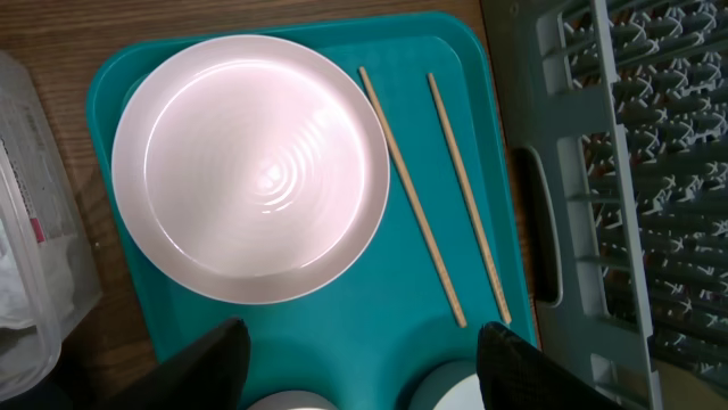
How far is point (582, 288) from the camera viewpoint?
315 mm

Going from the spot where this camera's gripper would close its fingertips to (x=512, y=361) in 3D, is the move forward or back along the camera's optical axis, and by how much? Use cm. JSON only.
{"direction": "back", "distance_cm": 2.0}

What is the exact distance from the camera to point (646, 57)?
376mm

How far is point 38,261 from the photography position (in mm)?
162

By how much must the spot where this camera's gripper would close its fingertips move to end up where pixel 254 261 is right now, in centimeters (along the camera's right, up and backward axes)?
(-8.1, -0.7, -17.8)

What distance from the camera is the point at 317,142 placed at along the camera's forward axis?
285mm

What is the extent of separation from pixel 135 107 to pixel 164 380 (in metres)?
0.226

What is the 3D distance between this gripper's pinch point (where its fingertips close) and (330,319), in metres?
0.213

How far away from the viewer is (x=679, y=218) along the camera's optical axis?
0.400 meters

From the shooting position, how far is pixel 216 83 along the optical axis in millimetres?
257

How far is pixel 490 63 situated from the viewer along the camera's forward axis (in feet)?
1.109

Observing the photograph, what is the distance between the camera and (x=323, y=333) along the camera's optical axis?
0.298 metres

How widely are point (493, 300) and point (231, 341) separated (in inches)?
12.19

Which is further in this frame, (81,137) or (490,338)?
(81,137)

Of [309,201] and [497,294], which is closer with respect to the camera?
[309,201]

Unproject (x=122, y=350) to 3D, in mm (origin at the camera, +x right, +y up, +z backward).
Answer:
(-169, -100, -254)

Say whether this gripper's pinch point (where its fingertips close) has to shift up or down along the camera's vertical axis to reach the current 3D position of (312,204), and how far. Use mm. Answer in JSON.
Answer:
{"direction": "up", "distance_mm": 35}

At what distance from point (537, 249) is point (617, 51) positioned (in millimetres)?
215

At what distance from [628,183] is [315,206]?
0.749 feet

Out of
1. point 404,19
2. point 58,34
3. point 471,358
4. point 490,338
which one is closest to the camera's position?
point 490,338

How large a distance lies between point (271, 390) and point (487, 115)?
29.0 centimetres

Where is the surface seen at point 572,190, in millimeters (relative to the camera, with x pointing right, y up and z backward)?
(170, 13, -301)

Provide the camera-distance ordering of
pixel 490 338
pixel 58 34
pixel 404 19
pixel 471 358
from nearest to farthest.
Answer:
1. pixel 490 338
2. pixel 58 34
3. pixel 404 19
4. pixel 471 358

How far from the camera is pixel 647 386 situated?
28.3 centimetres

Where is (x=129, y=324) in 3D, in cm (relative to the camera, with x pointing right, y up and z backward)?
(-16.5, -8.2, -25.5)

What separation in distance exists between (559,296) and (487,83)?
203 millimetres
